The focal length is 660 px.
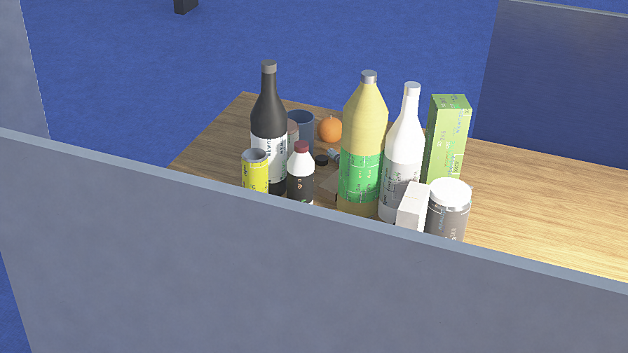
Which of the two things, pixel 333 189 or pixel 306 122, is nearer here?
pixel 333 189

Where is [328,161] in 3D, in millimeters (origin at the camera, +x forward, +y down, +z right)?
(1546, -35, 34)

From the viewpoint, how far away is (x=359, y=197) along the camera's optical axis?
1342 millimetres

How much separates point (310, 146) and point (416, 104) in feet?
1.229

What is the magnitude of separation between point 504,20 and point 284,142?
1493 millimetres

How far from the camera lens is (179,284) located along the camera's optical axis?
950 millimetres

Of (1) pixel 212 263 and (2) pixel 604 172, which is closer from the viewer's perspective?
(1) pixel 212 263

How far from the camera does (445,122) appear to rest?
4.444 ft

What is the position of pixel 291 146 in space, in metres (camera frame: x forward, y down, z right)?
(1.455, -0.067, -0.050)

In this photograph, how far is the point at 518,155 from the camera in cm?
159.5

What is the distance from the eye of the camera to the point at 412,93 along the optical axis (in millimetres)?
1213

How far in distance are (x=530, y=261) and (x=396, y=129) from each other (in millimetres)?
559

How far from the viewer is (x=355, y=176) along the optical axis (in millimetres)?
1315

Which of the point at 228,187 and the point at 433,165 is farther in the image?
the point at 433,165

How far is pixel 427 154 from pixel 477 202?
0.152 m

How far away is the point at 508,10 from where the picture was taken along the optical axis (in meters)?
2.489

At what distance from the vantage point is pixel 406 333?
2.765 feet
